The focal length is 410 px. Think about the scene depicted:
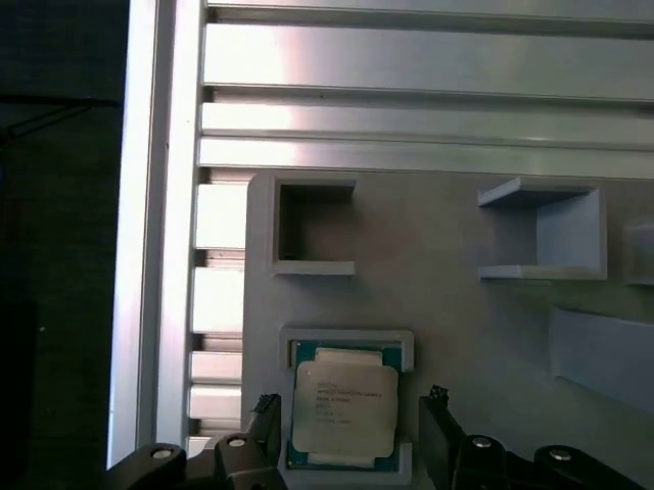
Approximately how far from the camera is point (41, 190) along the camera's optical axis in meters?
1.037

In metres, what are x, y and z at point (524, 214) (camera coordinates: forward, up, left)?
(0.188, 0.017, -0.093)

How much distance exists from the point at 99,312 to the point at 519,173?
1.080m

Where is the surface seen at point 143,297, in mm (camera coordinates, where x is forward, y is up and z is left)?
(192, -22, 87)

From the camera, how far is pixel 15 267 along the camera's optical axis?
3.365ft

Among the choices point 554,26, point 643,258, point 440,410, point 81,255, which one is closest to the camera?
point 440,410

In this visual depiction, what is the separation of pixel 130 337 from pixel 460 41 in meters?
0.215

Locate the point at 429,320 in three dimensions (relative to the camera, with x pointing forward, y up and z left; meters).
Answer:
(0.186, -0.032, -0.048)

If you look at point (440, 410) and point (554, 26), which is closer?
point (440, 410)

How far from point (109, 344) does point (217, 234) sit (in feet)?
3.251

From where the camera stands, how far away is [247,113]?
0.645 ft

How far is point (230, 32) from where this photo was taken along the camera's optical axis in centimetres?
19.8

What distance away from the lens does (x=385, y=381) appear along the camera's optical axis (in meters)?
0.169

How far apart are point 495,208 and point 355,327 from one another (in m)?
0.085

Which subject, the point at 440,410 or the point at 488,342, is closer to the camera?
the point at 440,410

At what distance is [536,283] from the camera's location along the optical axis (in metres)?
0.187

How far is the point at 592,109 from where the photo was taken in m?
0.198

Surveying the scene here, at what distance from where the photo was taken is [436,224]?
18.8 cm

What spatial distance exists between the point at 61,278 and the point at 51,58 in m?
0.581

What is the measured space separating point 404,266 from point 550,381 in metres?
0.086

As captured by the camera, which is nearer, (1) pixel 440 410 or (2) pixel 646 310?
(1) pixel 440 410

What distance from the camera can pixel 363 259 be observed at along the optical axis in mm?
188

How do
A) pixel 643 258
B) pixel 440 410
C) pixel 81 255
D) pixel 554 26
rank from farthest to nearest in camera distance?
pixel 81 255, pixel 554 26, pixel 643 258, pixel 440 410
